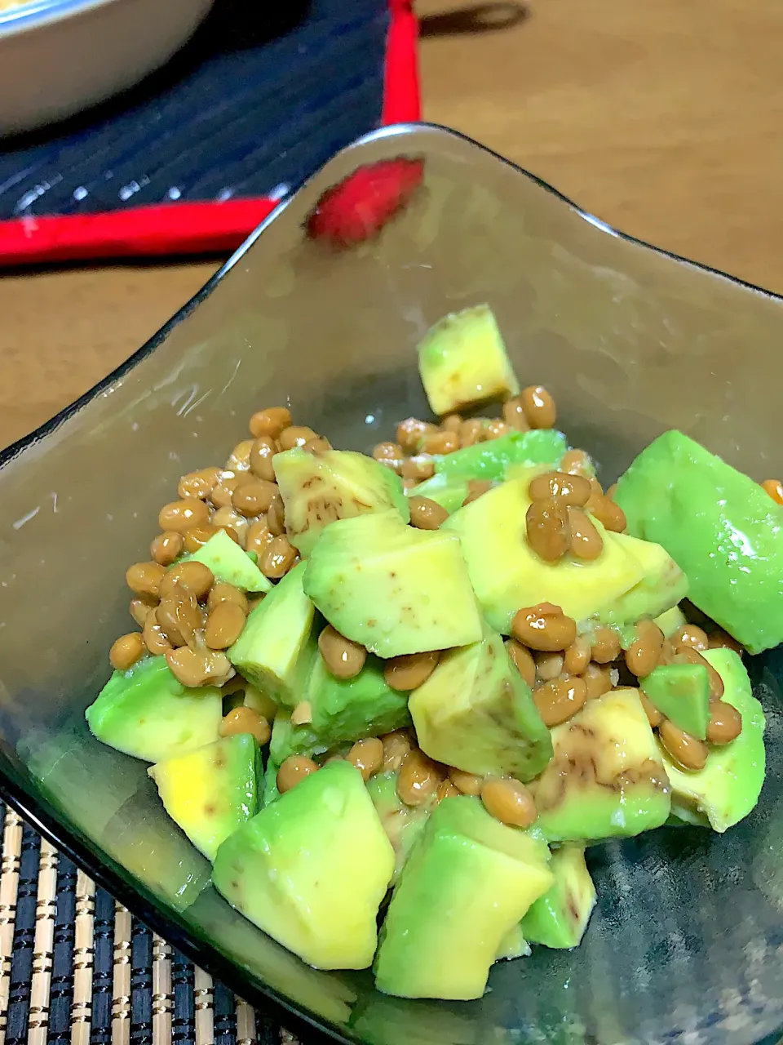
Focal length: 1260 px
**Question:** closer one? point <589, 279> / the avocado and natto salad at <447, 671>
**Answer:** avocado and natto salad at <447, 671>

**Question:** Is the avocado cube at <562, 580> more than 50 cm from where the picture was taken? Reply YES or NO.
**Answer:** NO

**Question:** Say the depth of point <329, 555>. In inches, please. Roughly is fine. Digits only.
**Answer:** 7

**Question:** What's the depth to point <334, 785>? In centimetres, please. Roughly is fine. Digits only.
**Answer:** 17

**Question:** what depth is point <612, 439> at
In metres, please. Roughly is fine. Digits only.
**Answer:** 0.23

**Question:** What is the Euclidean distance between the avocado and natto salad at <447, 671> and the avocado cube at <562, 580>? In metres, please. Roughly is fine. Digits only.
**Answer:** 0.02

